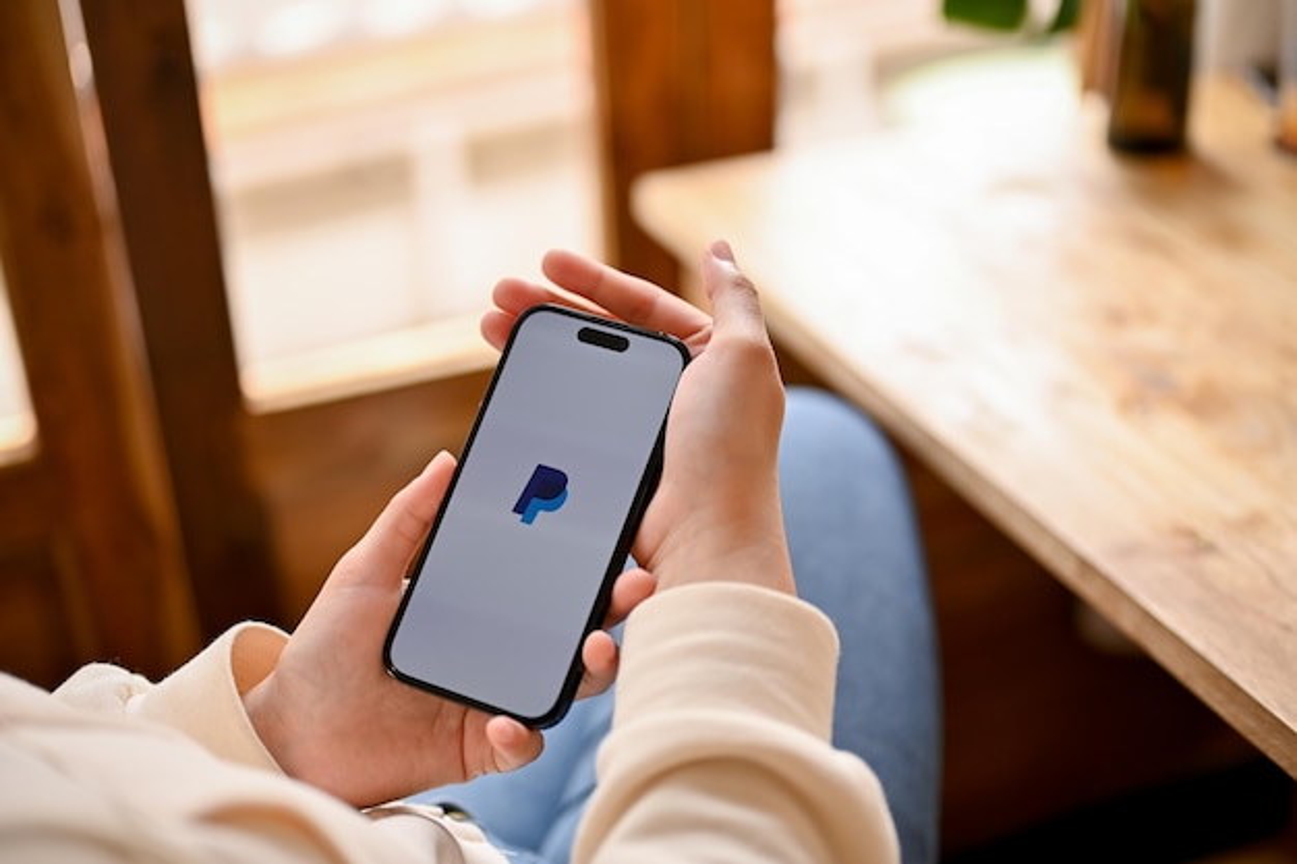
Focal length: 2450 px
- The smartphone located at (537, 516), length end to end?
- 14.2 cm
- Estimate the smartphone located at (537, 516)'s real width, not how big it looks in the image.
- 6.6 cm
